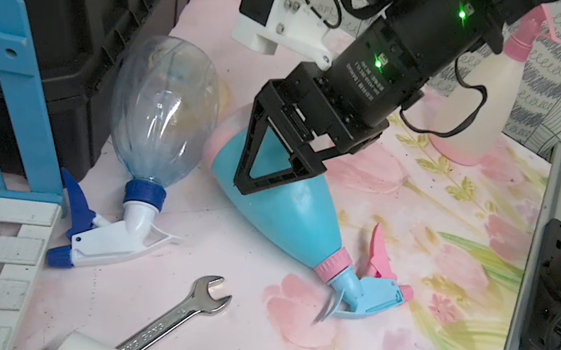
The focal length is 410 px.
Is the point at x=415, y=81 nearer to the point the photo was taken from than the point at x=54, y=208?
Yes.

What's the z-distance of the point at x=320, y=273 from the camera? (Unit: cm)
Around 35.0 centimeters.

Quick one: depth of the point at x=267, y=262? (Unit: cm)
Around 36.4 centimeters.

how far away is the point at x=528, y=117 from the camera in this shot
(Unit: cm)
Around 64.8 centimeters.

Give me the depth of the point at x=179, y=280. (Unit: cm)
Around 33.7 centimeters.

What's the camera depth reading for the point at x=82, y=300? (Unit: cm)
Around 31.1 centimeters.

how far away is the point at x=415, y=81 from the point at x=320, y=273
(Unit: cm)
Around 16.8 centimeters.

